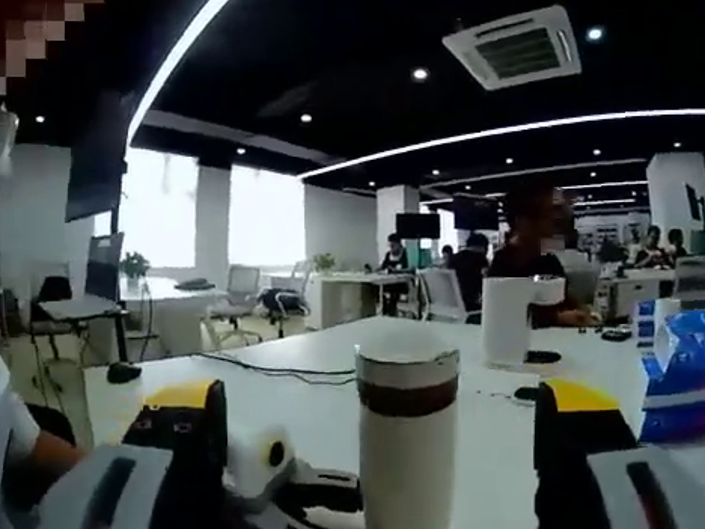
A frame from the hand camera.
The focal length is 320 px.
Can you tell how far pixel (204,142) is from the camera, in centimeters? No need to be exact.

454 centimeters from the camera.

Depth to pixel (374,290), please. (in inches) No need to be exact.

Roughly 179 inches from the viewpoint.

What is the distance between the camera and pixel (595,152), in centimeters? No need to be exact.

The depth is 407 centimeters.

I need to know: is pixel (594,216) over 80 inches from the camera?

yes

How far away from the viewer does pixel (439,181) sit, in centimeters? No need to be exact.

Estimated at 577 centimeters.

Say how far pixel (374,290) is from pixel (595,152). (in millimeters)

Somewhere around 4522 millimeters.

